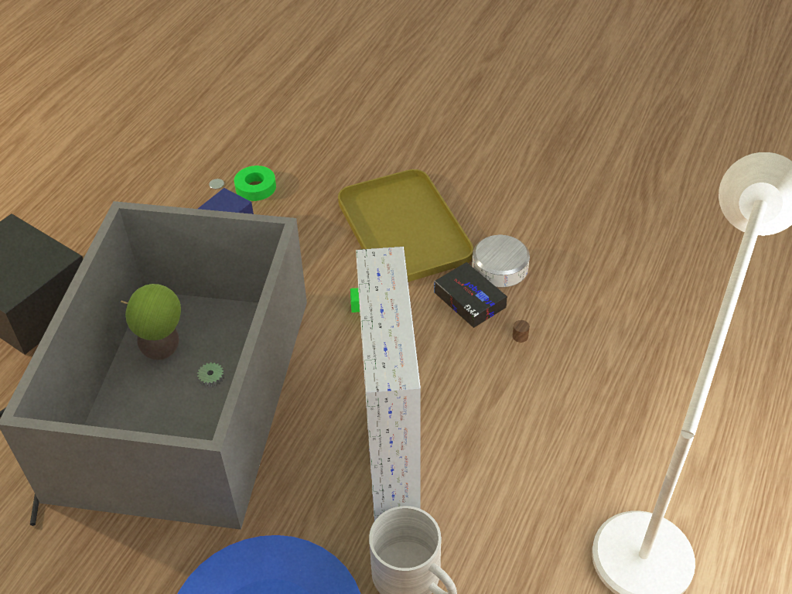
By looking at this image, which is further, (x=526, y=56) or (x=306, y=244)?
(x=526, y=56)

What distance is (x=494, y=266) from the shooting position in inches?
57.10

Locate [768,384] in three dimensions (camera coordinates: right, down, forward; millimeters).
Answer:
(508, 119, 1338)

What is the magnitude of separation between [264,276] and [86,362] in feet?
0.895

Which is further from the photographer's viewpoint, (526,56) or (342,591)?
(526,56)

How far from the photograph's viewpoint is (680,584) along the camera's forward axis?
112.4cm

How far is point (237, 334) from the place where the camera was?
1411 millimetres

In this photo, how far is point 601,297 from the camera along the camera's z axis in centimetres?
145.2

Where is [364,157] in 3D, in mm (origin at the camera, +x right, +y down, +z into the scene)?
(-54, -240, 1682)

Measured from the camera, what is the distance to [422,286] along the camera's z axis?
147.3cm

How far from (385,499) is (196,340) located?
43.1 cm

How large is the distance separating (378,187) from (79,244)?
487mm

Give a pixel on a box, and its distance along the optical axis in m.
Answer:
[390,378], 0.979 m

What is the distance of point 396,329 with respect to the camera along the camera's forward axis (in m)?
1.023

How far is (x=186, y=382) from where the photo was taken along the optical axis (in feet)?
4.442

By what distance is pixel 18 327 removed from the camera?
136.1cm

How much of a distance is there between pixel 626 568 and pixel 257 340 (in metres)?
0.511
